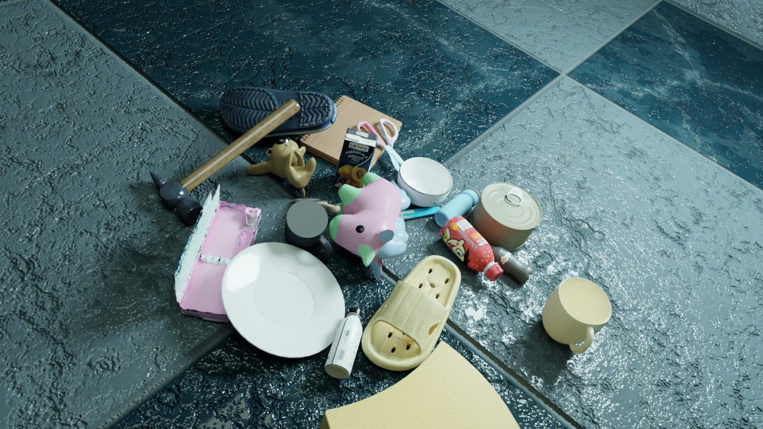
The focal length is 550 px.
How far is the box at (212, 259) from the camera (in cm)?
89.3
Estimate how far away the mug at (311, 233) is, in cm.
96.0
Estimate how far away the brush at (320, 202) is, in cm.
100.4
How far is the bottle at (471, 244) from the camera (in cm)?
103.9
